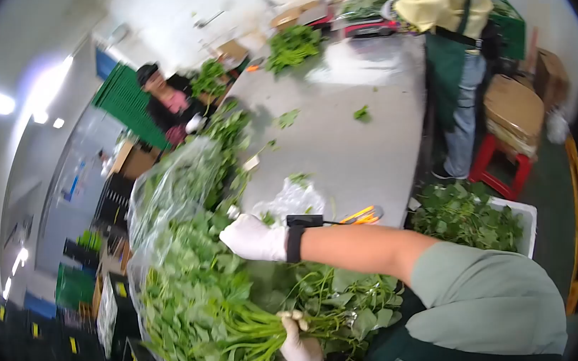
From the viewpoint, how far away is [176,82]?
135.6cm

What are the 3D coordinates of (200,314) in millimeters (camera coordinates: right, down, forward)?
(-224, 346, 449)

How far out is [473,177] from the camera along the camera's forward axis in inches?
40.62

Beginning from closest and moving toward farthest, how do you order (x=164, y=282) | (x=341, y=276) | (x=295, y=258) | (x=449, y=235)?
(x=295, y=258) → (x=341, y=276) → (x=164, y=282) → (x=449, y=235)

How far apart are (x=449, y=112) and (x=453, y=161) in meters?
0.432

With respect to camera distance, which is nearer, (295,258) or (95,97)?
(295,258)

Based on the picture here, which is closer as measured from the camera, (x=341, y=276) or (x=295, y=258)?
(x=295, y=258)

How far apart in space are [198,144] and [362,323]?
0.935 metres

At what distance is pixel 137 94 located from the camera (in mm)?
1879

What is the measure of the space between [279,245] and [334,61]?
96.1 centimetres

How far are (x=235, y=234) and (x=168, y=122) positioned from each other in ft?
4.141

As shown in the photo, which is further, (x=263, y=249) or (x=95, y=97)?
(x=95, y=97)

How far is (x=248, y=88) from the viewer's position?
4.299ft

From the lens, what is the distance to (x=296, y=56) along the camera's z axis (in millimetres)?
1078

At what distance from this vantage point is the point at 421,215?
0.842m

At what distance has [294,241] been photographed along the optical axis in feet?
1.115

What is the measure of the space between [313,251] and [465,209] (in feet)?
2.811

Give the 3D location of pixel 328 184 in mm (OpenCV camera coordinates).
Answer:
(118, 11, 644)

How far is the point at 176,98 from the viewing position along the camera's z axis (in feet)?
4.333

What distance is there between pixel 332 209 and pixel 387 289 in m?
0.267

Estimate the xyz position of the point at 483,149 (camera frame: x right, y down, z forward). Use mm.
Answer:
(1208, -190, 941)

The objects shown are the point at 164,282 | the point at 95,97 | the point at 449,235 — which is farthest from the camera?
the point at 95,97

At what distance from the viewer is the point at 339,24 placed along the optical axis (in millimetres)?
922
